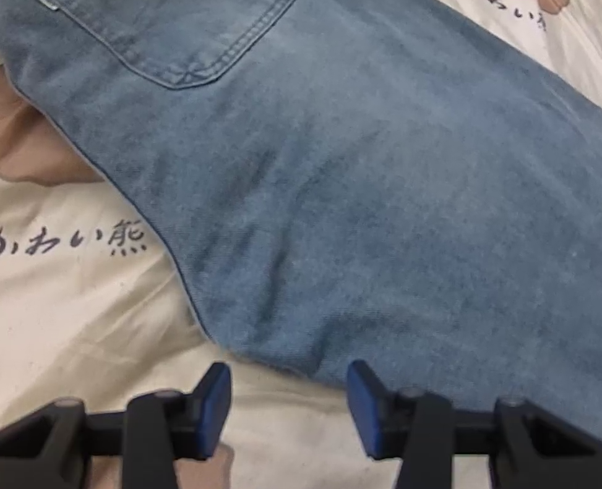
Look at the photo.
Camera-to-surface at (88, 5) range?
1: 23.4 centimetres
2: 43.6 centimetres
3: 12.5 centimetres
1: 23.4 centimetres

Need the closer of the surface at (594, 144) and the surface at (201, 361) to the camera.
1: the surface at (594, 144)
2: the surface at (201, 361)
2: the surface at (201, 361)

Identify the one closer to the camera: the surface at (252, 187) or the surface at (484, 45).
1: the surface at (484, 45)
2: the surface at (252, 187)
2: the surface at (252, 187)

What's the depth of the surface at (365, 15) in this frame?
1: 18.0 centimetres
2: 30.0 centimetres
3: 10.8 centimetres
2: 30.0 centimetres

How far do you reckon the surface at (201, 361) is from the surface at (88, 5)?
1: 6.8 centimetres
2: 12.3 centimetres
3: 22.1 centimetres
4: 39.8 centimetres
3: 22.1 centimetres

